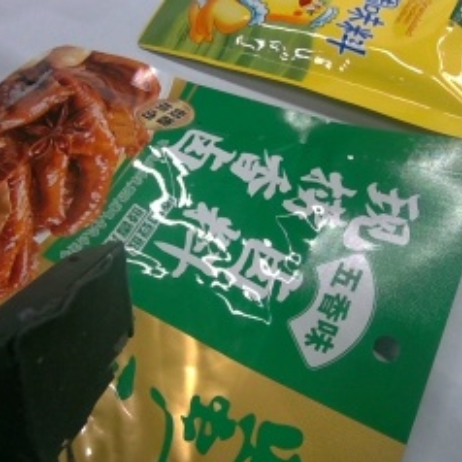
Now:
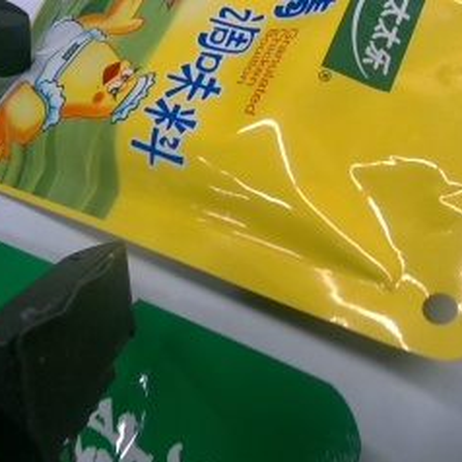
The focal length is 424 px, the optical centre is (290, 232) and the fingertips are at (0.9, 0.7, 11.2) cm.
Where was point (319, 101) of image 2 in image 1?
[448, 36]
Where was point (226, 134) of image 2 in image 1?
[394, 43]
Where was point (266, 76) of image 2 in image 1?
[416, 20]
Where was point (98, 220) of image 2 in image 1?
[295, 81]
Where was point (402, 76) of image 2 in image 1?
out of view
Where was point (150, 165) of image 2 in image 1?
[339, 54]
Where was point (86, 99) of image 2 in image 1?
[288, 13]
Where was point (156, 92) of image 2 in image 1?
[341, 17]
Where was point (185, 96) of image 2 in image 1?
[362, 22]
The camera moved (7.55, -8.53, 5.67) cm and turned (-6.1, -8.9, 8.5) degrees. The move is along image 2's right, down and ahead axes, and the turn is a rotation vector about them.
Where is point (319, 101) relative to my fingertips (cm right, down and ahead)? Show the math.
Match in image 1: (448, 36)
Lens distortion: small
Without the rotation = (448, 36) rotated by (6.1, 8.9, -8.5) degrees = (502, -69)
Shift in x = 502 - 319 = 183 px
Pixels from centre = 502 - 290 = 212 px
Depth = (focal length · move right - pixels from centre · move ahead) / shift = (424 · 7.55 - 212 · 5.67) / 183 = (3201.2 - 1202.04) / 183 = 1999.16 / 183 = 10.9 cm
Right of the camera = (x - centre x) · depth / focal length = (319 - 290) · 10.9 / 424 = 0.7 cm
Down from the camera = (y - centre y) · depth / focal length = (101 - 232) · 10.9 / 424 = -3.4 cm
From the fingertips = (right, down, depth) - fingertips = (0.7, -3.4, 10.9) - (0.9, 0.7, 11.2) = (-0.2, -4.1, -0.3) cm
Between the fingers? no
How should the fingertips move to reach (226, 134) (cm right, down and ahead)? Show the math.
Match in image 1: (394, 43)
Lens distortion: small
Without the rotation = (394, 43) rotated by (6.1, 8.9, -8.5) degrees = (439, -45)
Shift in x = 439 - 226 = 213 px
Pixels from centre = 439 - 290 = 149 px
Depth = (focal length · move right - pixels from centre · move ahead) / shift = (424 · 7.55 - 149 · 5.67) / 213 = (3201.2 - 844.83) / 213 = 2356.37 / 213 = 11.1 cm
Right of the camera = (x - centre x) · depth / focal length = (226 - 290) · 11.1 / 424 = -1.7 cm
Down from the camera = (y - centre y) · depth / focal length = (134 - 232) · 11.1 / 424 = -2.6 cm
From the fingertips = (right, down, depth) - fingertips = (-1.7, -2.6, 11.1) - (0.9, 0.7, 11.2) = (-2.6, -3.3, -0.1) cm
Between the fingers? no
